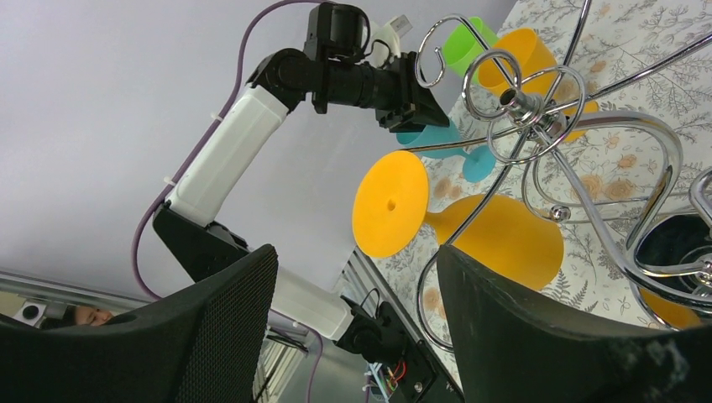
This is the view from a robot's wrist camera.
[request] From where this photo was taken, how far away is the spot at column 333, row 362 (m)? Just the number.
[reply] 0.811
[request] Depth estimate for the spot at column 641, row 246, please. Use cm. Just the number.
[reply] 39.3
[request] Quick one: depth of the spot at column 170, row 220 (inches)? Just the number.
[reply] 16.1
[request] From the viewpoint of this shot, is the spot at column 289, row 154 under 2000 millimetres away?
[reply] yes
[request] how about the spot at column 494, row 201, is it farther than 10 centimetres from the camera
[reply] yes
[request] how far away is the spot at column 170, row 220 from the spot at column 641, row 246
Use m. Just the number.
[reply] 0.523
